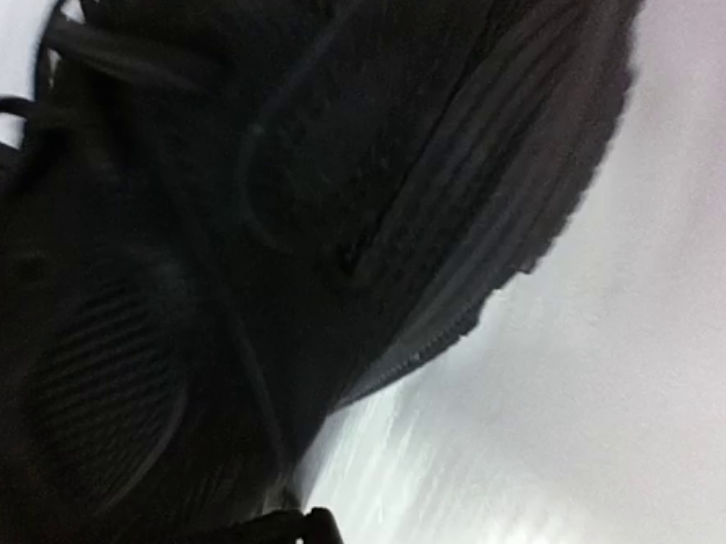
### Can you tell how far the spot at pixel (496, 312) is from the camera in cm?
11.7 cm

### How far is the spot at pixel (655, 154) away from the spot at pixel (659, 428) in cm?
5.3 cm

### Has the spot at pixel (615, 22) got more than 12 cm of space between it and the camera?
no

